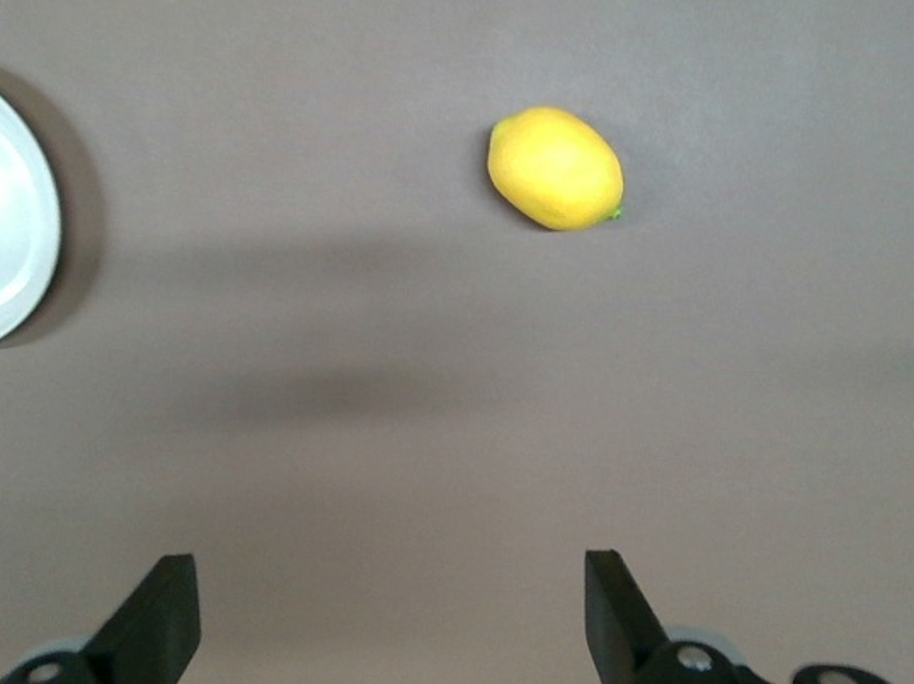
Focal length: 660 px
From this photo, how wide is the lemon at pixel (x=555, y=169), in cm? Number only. 8
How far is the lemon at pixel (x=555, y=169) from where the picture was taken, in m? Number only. 0.38
